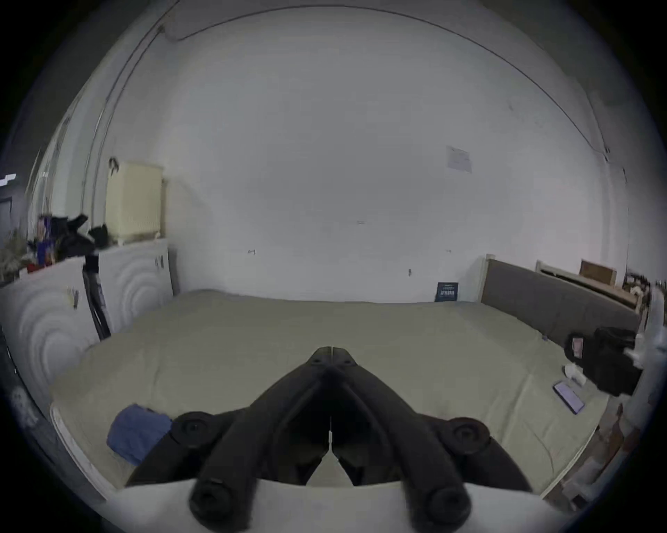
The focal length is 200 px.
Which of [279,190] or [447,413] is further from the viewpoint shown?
[279,190]

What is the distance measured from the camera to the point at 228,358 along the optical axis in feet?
1.756

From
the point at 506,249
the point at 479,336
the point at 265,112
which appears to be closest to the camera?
the point at 479,336

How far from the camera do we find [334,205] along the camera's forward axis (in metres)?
1.088

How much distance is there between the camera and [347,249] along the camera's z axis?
1136mm

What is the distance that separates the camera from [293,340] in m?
0.694

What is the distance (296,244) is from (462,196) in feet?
3.674

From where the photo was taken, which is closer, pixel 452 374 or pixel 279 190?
pixel 452 374

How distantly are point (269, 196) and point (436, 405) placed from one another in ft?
3.998

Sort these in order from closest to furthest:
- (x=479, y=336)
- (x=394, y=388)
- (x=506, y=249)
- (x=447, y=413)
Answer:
(x=447, y=413) → (x=394, y=388) → (x=479, y=336) → (x=506, y=249)

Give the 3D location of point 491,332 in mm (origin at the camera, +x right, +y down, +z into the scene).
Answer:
(751, 309, 710)

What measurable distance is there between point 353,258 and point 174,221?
1279 mm

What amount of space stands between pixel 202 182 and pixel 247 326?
0.992 m

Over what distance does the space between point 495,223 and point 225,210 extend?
1852 millimetres

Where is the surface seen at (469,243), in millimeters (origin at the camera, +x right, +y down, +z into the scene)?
(919, -161, 1134)

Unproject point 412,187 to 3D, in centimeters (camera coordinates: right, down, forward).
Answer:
(47.1, -48.0, 106.8)

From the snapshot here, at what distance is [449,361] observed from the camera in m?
0.567

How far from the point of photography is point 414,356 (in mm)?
620

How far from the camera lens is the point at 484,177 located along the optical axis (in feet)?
3.406

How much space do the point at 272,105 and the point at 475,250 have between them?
1.670 m

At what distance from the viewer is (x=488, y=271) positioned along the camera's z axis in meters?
1.079

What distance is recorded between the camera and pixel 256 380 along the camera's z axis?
46.7 centimetres
